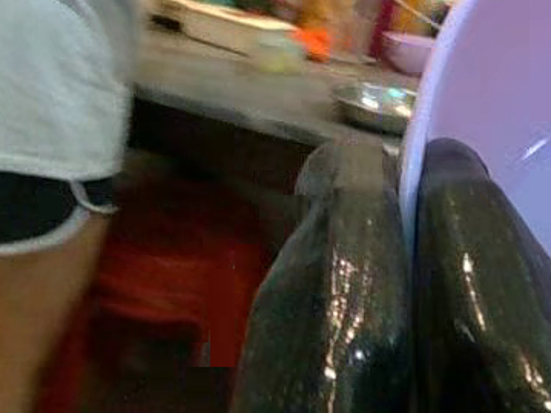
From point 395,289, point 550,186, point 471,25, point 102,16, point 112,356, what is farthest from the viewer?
point 112,356

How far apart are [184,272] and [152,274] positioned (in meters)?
0.046

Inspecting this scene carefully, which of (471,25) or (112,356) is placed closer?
(471,25)

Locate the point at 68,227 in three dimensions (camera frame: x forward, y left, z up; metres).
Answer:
(0.715, 0.226, -0.021)

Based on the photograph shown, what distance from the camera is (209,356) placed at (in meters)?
1.004

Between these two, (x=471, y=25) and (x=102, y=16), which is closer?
(x=471, y=25)

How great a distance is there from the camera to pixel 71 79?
664mm

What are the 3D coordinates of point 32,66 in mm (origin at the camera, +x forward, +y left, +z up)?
(640, 243, 142)

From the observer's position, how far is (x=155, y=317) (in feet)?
3.141

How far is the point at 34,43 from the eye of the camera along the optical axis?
0.635 m

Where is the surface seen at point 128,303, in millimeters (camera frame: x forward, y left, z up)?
(955, 213, -138)

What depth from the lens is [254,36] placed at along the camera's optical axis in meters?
1.063

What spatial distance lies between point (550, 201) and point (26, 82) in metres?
0.614

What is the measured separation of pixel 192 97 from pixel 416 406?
0.737 m

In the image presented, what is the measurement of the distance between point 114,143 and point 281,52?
1.082 ft

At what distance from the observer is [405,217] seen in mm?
77

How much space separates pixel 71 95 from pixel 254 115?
203 millimetres

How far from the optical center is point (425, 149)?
0.082 m

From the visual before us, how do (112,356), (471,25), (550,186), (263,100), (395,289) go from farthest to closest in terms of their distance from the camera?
1. (112,356)
2. (263,100)
3. (550,186)
4. (471,25)
5. (395,289)

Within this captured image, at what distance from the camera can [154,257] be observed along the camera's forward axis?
947mm

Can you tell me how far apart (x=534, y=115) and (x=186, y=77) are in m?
0.785

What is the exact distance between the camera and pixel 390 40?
114.7 centimetres
